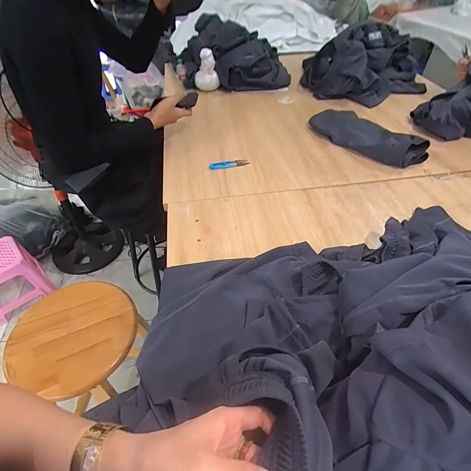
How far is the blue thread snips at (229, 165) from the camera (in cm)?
88.8
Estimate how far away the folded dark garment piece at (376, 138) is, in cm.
93.3
